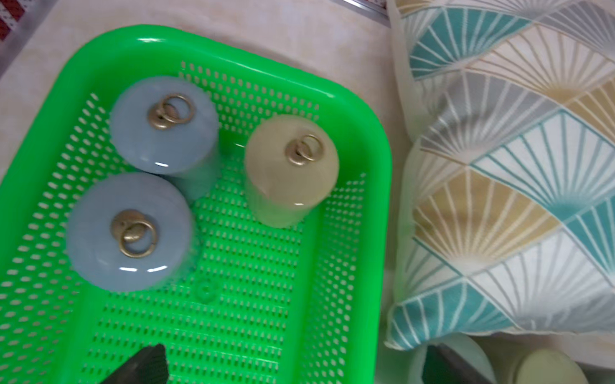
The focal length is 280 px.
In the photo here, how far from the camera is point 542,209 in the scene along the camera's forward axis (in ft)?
0.669

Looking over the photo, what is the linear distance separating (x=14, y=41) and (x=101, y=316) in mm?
352

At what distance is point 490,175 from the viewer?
0.710 ft

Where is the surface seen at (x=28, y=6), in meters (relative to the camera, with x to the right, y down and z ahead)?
(-0.367, -0.227, 0.354)

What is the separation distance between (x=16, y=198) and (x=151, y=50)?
13.8cm

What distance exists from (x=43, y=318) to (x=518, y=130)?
0.377 metres

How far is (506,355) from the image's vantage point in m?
0.252

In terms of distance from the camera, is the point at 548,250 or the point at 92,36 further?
the point at 92,36

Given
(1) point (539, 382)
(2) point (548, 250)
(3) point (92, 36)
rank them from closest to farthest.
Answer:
(2) point (548, 250), (1) point (539, 382), (3) point (92, 36)

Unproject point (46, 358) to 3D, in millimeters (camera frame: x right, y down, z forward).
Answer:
(-204, 122, 202)

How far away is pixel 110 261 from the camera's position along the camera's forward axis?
17.5cm

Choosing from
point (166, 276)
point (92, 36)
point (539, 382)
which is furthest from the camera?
point (92, 36)

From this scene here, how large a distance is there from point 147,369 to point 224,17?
394 mm

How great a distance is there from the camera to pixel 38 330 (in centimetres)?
19.3

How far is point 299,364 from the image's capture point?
263mm

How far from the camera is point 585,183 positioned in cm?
20.9

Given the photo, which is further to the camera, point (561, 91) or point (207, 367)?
point (207, 367)

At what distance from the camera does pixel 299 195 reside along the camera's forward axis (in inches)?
8.88

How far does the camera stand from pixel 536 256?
20.3 cm

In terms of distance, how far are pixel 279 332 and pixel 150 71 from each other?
9.95 inches

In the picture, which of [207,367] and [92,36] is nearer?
[207,367]

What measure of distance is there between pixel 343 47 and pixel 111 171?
0.326 metres

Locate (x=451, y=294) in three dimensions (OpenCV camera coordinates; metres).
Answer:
(0.100, 0.067, 0.201)
